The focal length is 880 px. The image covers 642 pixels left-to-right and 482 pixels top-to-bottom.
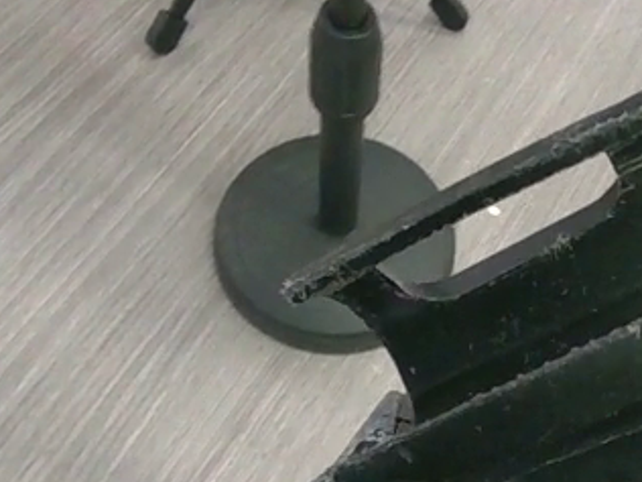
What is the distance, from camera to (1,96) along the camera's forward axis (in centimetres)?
45.9

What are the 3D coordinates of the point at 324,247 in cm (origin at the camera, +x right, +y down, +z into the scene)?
(0.3, 0.3, 39.8)

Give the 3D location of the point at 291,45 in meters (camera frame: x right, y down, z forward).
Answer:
(-0.012, -0.101, 0.480)

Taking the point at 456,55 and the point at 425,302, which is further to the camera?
the point at 456,55

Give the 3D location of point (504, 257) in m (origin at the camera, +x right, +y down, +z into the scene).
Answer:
(0.023, 0.002, 0.106)

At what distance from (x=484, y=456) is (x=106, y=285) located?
0.33 m

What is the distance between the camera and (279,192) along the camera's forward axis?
1.363 ft

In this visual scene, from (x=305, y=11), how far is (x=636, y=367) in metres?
0.42

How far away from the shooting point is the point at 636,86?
473mm

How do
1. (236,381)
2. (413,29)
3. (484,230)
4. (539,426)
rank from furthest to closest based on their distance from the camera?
(413,29)
(484,230)
(236,381)
(539,426)

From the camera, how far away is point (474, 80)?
0.47m

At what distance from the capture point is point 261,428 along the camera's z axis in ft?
1.24

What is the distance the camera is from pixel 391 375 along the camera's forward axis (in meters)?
0.39

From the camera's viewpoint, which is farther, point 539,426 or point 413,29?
point 413,29

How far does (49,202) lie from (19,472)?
12.4cm

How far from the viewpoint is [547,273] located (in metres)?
0.10

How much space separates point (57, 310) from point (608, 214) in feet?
1.11

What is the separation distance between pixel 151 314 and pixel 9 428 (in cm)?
7.1

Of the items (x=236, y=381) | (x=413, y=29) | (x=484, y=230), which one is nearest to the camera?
(x=236, y=381)

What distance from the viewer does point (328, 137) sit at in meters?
0.34

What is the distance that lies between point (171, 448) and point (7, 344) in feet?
0.27

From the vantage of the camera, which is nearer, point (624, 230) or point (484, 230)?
point (624, 230)

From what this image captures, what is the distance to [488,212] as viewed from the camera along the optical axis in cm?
43.0
